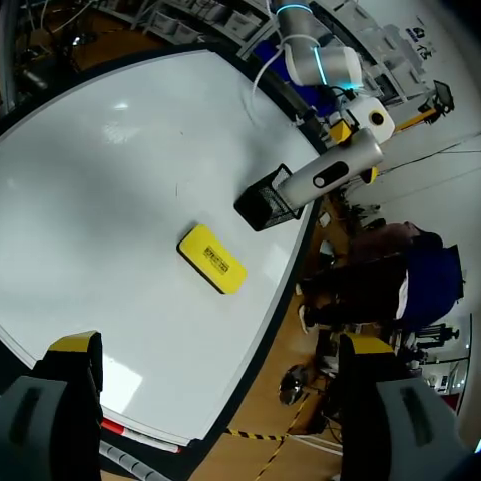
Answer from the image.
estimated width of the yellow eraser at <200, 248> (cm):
5.1
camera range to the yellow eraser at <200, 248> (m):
0.300
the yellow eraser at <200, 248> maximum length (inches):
4.3
